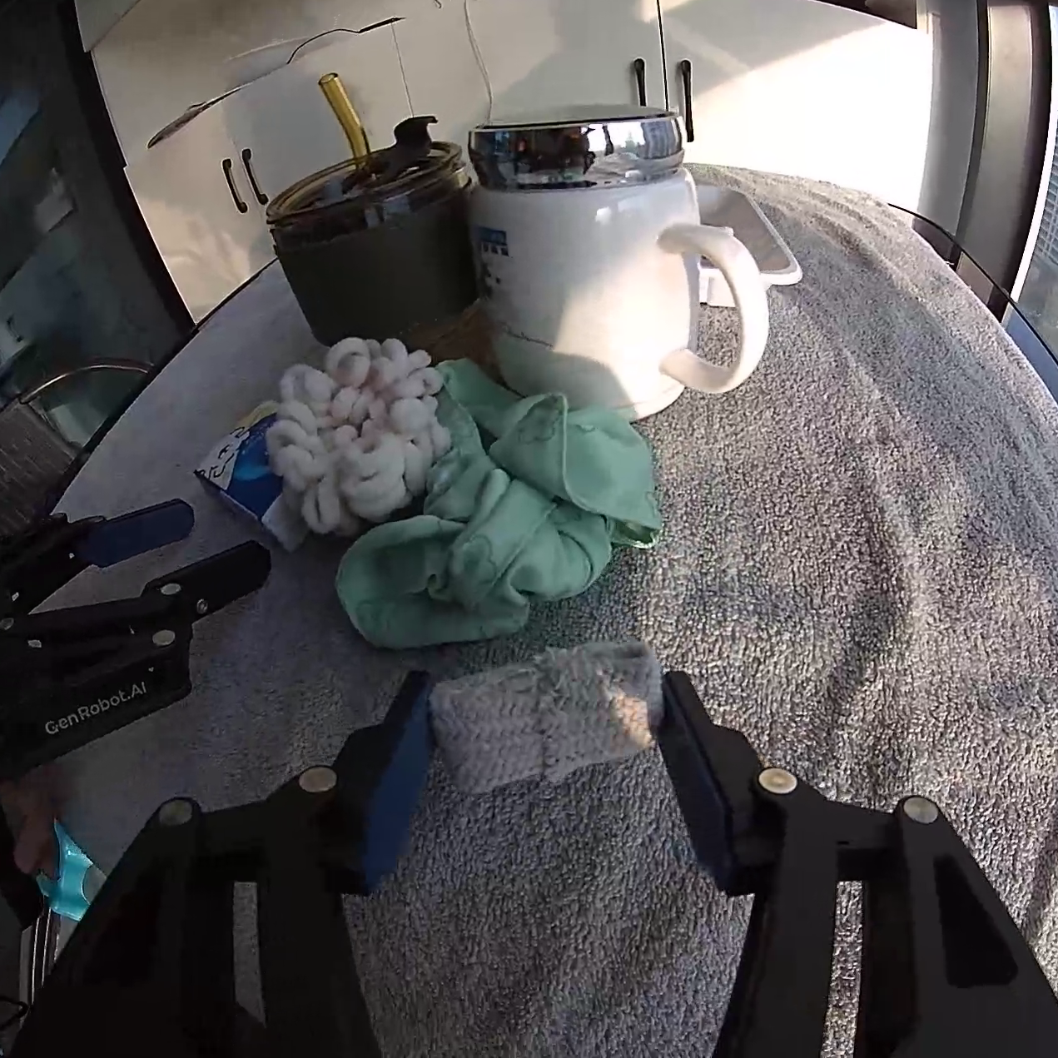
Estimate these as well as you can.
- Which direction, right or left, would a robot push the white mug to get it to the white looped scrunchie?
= left
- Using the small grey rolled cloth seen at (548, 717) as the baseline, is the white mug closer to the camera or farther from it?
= farther
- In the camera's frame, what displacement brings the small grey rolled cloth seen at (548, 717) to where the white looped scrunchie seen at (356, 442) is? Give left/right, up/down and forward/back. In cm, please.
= left by 5.8 / up by 6.6 / forward by 4.6
